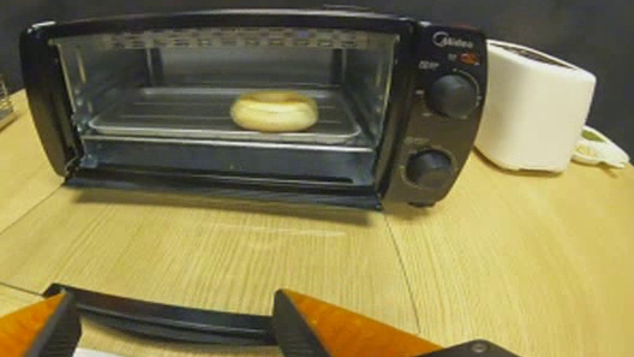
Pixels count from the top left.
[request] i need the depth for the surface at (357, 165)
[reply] In camera coordinates, the surface at (357, 165) has a depth of 13.5 in.
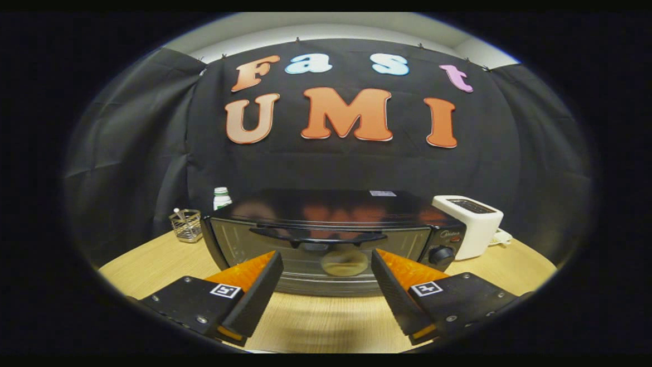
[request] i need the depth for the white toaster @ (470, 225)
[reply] In camera coordinates, the white toaster @ (470, 225) has a depth of 11.7 in.
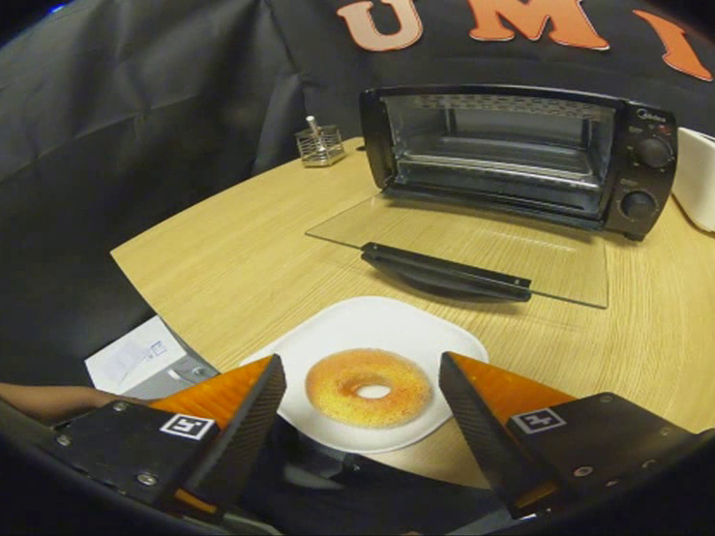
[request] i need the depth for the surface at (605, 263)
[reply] In camera coordinates, the surface at (605, 263) has a depth of 10.3 in.
